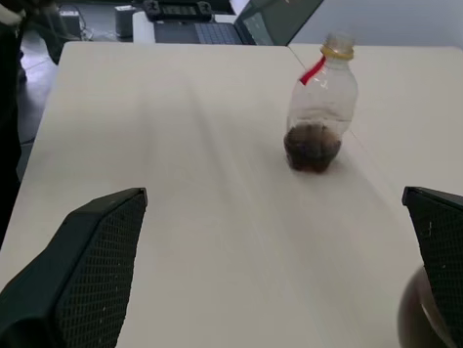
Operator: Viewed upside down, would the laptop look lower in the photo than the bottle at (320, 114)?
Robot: Yes
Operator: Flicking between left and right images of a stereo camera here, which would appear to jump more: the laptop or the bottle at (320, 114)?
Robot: The bottle
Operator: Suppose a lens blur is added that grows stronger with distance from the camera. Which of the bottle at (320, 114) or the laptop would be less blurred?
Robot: The bottle
